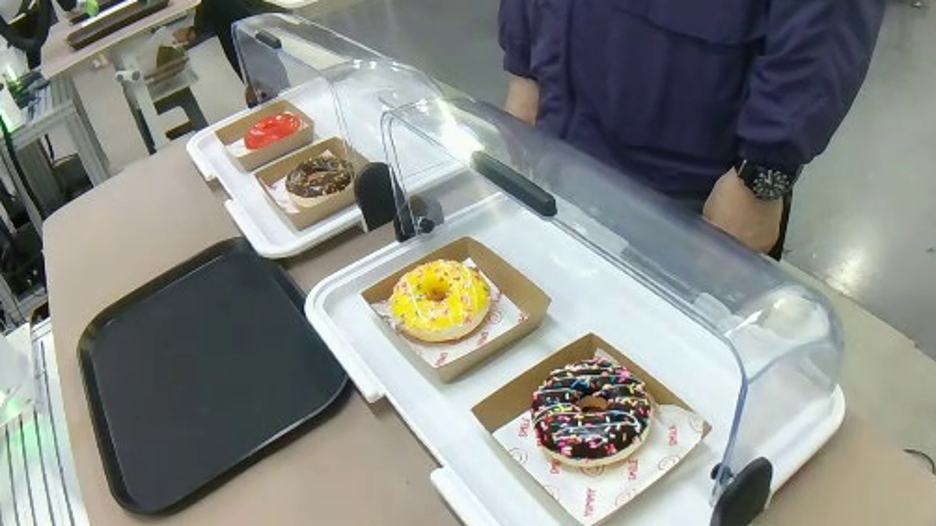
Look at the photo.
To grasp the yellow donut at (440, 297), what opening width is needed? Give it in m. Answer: A gripper closing on the yellow donut at (440, 297) needs an opening of about 0.093 m.
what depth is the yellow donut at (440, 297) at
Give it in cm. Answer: The depth of the yellow donut at (440, 297) is 63.6 cm.
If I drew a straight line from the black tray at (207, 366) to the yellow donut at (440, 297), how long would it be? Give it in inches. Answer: The estimated distance from the yellow donut at (440, 297) to the black tray at (207, 366) is 10.2 in.
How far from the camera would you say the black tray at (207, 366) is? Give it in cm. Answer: The z-distance from the camera to the black tray at (207, 366) is 64.3 cm.
